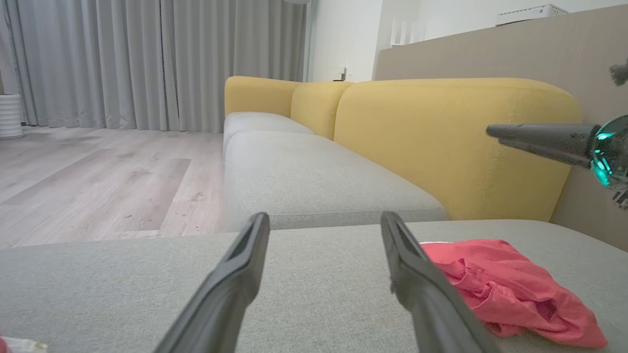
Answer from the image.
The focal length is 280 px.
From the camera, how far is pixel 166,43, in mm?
3176 millimetres
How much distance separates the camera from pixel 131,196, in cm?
145.3 centimetres
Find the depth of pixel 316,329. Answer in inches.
9.3 inches
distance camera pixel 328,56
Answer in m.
2.734 metres
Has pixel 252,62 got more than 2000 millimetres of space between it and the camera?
yes
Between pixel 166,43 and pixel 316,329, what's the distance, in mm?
3697 millimetres
